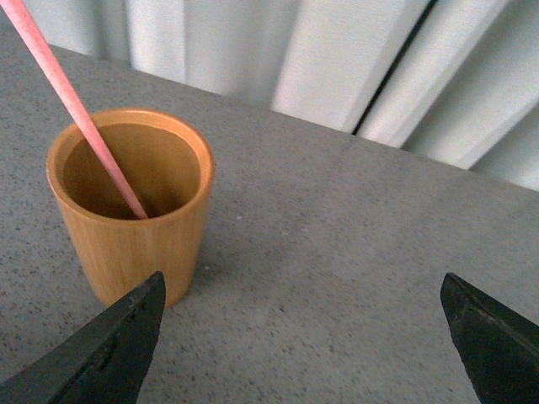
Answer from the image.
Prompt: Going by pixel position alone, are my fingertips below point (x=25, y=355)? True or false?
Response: False.

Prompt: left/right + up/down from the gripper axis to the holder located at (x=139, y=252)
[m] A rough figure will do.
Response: It's 0.07 m left and 0.04 m down in the gripper's frame.

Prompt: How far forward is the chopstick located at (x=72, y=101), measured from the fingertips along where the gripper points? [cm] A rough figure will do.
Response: I'd say 10 cm.

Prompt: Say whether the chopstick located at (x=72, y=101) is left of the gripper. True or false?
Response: True

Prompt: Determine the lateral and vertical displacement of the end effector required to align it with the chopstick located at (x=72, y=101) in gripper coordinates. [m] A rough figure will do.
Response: You'd move 0.11 m left and 0.03 m up.

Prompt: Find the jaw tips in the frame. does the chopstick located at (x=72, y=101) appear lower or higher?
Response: The chopstick located at (x=72, y=101) is higher in the frame.

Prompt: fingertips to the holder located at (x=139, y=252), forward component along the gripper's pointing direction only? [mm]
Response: About 60 mm, forward only.

